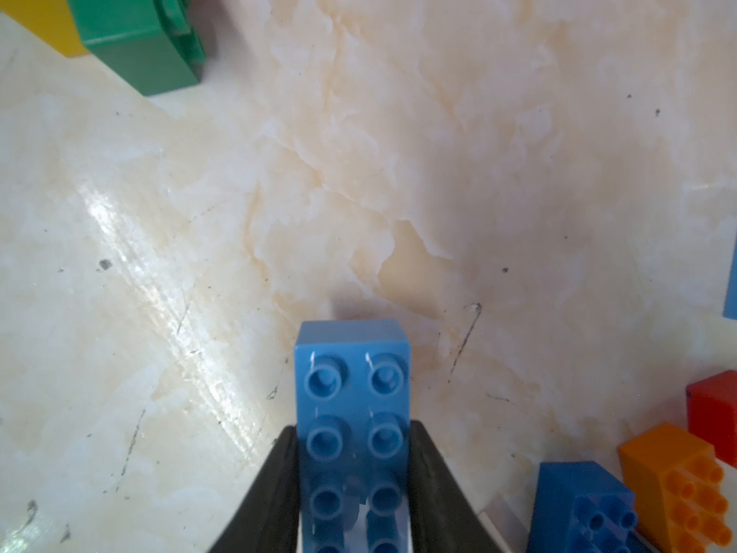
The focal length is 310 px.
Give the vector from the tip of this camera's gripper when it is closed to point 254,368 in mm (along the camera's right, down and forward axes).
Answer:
(-42, -15, 24)

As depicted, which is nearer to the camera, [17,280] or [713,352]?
[17,280]

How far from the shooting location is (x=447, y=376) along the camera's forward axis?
0.140 meters

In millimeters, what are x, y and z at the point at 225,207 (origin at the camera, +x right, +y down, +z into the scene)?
(-53, -24, 111)

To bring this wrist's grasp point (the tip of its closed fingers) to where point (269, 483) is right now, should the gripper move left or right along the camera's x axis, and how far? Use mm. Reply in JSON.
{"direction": "left", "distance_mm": 19}

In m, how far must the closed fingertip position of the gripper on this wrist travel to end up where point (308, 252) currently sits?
0.065

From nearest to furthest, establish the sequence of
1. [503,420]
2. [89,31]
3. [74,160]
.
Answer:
[89,31] < [74,160] < [503,420]

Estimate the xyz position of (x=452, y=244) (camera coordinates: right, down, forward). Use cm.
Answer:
(3.5, -1.3, 13.3)

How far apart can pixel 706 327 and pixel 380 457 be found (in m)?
0.195

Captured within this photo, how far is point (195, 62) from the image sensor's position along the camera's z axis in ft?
0.323

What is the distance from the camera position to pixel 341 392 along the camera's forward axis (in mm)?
83

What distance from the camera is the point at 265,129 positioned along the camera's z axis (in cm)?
11.1

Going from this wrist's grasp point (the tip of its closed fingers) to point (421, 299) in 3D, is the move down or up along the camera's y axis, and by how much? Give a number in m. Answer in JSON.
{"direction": "up", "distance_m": 0.039}

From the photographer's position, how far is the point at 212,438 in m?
0.120

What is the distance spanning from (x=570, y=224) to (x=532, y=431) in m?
0.093

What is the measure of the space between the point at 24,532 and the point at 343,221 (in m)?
0.158

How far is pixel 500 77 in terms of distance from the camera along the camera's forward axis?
129mm

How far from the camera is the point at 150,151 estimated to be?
0.341 feet

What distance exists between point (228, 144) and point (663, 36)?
0.643 feet

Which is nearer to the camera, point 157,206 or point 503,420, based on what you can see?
point 157,206

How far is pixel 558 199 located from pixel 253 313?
0.139m

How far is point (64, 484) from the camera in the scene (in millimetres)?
111

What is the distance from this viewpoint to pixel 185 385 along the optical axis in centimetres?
11.6

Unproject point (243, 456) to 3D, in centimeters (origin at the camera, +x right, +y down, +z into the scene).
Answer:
(-5.0, 6.7, 12.4)

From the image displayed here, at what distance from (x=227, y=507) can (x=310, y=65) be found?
6.45 inches

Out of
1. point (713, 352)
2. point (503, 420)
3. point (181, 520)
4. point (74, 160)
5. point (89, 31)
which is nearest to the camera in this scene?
point (89, 31)

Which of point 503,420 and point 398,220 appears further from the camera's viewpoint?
point 503,420
